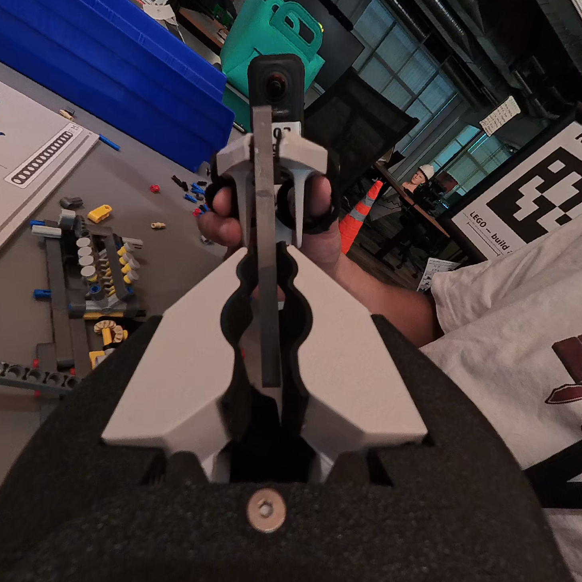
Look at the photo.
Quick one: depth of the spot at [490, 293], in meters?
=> 0.386 meters
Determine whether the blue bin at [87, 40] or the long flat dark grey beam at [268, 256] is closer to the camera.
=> the long flat dark grey beam
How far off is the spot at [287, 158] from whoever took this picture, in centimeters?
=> 14.8 centimeters
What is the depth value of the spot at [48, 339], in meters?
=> 0.178 meters
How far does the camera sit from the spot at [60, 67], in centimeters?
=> 33.6 centimeters
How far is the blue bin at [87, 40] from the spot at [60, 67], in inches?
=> 1.8 inches
